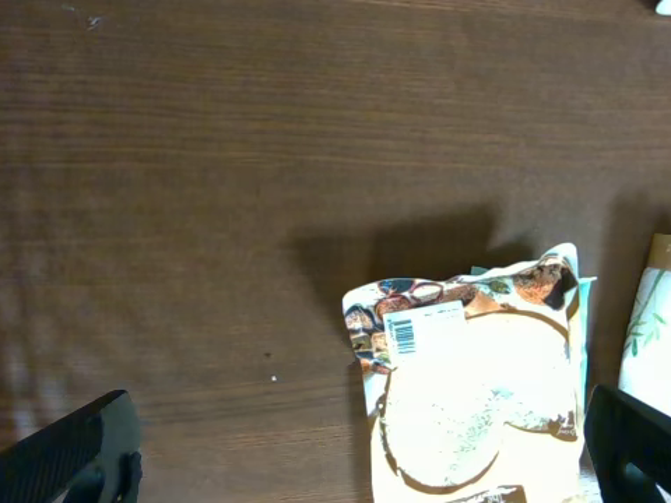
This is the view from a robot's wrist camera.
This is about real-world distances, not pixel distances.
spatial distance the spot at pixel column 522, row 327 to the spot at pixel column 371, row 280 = 10 cm.
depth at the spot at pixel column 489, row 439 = 30 cm.
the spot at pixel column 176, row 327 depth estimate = 30 cm.
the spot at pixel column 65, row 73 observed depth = 28 cm.
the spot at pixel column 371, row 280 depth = 31 cm.
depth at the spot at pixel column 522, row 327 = 27 cm.
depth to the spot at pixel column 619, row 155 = 33 cm.
